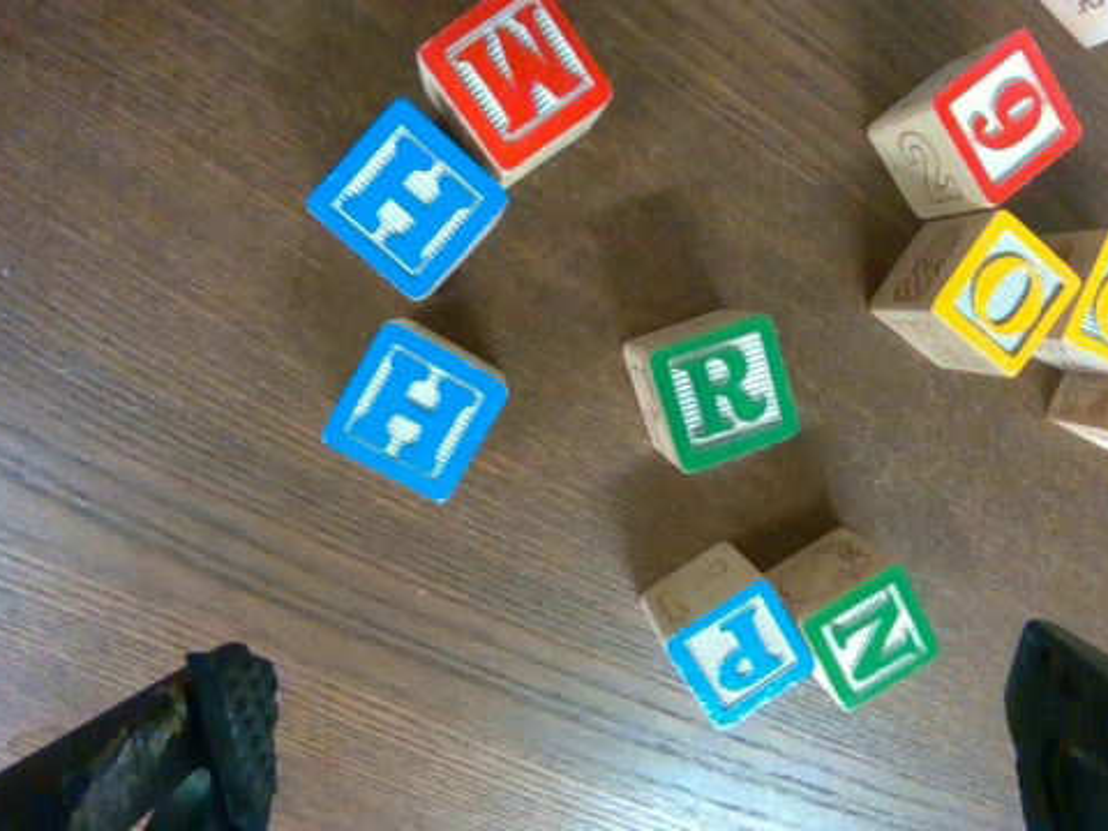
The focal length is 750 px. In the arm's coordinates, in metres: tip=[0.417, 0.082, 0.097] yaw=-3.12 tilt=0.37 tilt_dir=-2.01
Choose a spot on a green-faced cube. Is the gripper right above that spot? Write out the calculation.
Green-faced cube: pixel (850, 599)
Going straight down, the gripper lands at: (544, 493)
Error right in the image ~ 0.074 m
Error up in the image ~ -0.023 m
Image right, in the arm's axes = (cos(yaw), sin(yaw)) = (cos(-3.12), sin(-3.12)) = (-1.000, -0.022)
Image up, in the arm's axes = (-sin(yaw), cos(yaw)) = (0.022, -1.000)
Move = error right * image right + error up * image up = 0.074 * (-1.000, -0.022) + (-0.023) * (0.022, -1.000) = (-0.075, 0.021) m
Target = tip + move = (0.417, 0.082) + (-0.075, 0.021) = (0.342, 0.103) m
Length of the move = sqrt((-0.075)**2 + 0.021**2) = 0.078 m
Lined up (within 0.02 m)? 0.078 >= 0.02, so no
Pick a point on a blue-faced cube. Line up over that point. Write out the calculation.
Blue-faced cube: pixel (409, 199)
Going straight down, the gripper lands at: (544, 493)
Error right in the image ~ -0.030 m
Error up in the image ~ 0.071 m
Image right, in the arm's axes = (cos(yaw), sin(yaw)) = (cos(-3.12), sin(-3.12)) = (-1.000, -0.022)
Image up, in the arm's axes = (-sin(yaw), cos(yaw)) = (0.022, -1.000)
Move = error right * image right + error up * image up = -0.030 * (-1.000, -0.022) + 0.071 * (0.022, -1.000) = (0.032, -0.070) m
Target = tip + move = (0.417, 0.082) + (0.032, -0.070) = (0.449, 0.012) m
Length of the move = sqrt(0.032**2 + (-0.070)**2) = 0.077 m
Lined up before moving (within 0.02 m)? 0.077 >= 0.02, so no
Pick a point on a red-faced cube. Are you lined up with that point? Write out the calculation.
Red-faced cube: pixel (977, 130)
Going straight down, the gripper lands at: (544, 493)
Error right in the image ~ 0.099 m
Error up in the image ~ 0.091 m
Image right, in the arm's axes = (cos(yaw), sin(yaw)) = (cos(-3.12), sin(-3.12)) = (-1.000, -0.022)
Image up, in the arm's axes = (-sin(yaw), cos(yaw)) = (0.022, -1.000)
Move = error right * image right + error up * image up = 0.099 * (-1.000, -0.022) + 0.091 * (0.022, -1.000) = (-0.097, -0.093) m
Target = tip + move = (0.417, 0.082) + (-0.097, -0.093) = (0.320, -0.011) m
Length of the move = sqrt((-0.097)**2 + (-0.093)**2) = 0.134 m
Lined up (within 0.02 m)? 0.134 >= 0.02, so no
